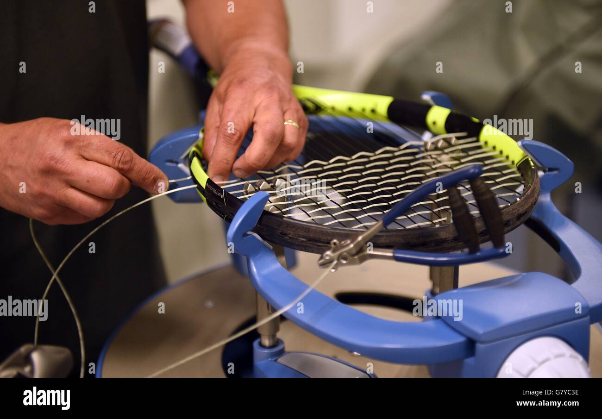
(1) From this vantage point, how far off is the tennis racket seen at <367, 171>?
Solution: 0.751 metres
